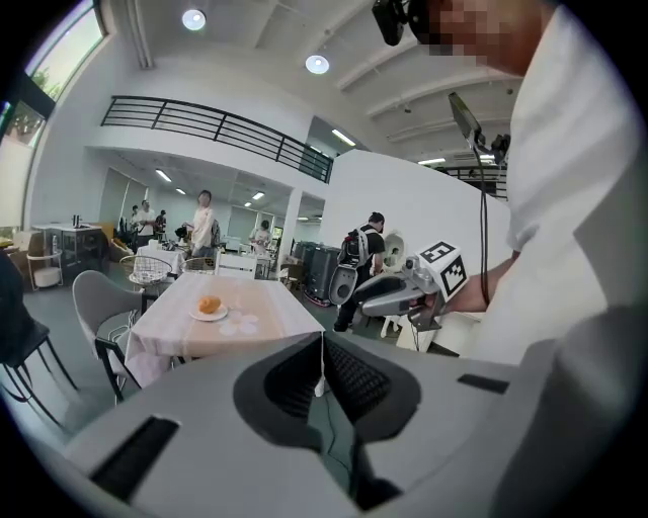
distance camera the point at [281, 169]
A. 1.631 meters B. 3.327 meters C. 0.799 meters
B. 3.327 meters
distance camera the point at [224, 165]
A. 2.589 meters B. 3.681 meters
A. 2.589 meters
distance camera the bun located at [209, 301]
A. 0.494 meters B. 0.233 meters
A. 0.494 meters
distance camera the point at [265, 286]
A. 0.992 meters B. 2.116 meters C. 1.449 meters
A. 0.992 meters
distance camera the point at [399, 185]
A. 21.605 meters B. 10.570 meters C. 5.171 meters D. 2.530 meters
D. 2.530 meters
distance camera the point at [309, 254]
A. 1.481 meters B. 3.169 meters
B. 3.169 meters
